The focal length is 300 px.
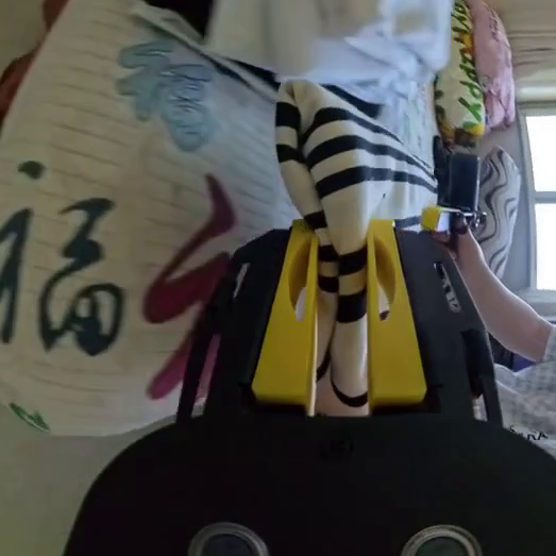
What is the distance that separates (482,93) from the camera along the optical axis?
115.9 cm

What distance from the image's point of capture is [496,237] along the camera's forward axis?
115.3 centimetres

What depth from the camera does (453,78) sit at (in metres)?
1.124

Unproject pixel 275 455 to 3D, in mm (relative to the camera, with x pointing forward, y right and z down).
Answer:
(54, -2, 34)

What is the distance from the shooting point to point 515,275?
1.461 m

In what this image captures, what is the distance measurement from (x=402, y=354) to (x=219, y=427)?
0.151 ft

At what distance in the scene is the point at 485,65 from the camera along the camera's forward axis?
42.32 inches

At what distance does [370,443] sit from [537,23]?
2.805 meters

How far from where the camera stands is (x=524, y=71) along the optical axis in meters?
1.229

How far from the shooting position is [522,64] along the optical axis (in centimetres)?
122.2

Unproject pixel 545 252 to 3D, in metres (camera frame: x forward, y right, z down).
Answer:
(1.469, 1.777, -0.083)

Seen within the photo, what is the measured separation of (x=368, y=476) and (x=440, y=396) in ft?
0.087

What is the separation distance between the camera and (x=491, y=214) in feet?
3.816

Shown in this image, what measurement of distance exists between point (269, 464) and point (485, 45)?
202.5 cm

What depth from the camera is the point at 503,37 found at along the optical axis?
3.409ft

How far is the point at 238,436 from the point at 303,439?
0.042ft

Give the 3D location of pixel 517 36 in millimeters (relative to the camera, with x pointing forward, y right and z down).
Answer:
(1188, 1686, -1713)
